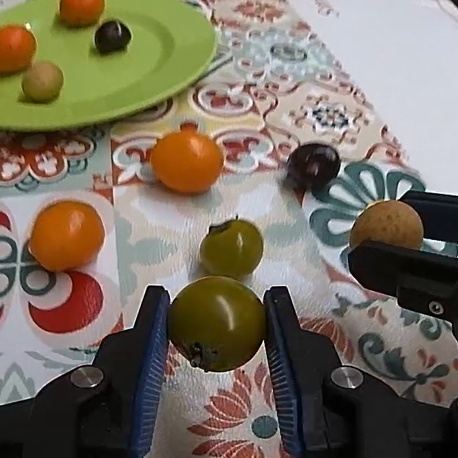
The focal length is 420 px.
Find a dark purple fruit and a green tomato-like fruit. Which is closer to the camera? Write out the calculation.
Dark purple fruit: pixel (314, 162), depth ≈ 22.4 cm
Green tomato-like fruit: pixel (214, 320), depth ≈ 10.8 cm
Comparison: 10.8 < 22.4
Closer: green tomato-like fruit
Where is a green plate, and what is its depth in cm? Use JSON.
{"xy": [172, 45], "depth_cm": 31.6}
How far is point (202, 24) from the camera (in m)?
0.326
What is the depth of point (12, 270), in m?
0.186
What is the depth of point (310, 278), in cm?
19.7
